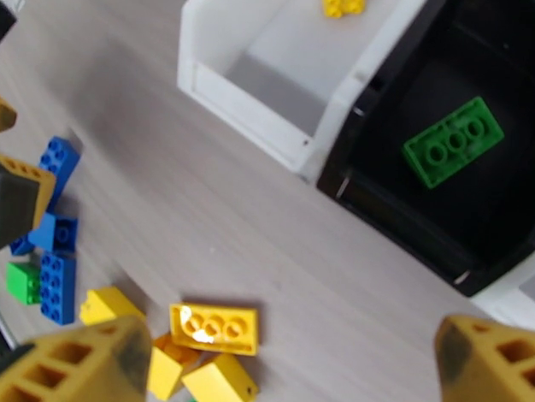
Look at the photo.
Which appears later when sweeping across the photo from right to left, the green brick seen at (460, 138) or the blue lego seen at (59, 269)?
The blue lego
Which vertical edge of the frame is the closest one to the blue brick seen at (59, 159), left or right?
Left
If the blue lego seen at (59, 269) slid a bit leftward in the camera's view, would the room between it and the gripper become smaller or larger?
Larger
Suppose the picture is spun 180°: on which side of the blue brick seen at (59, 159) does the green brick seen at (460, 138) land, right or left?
Left
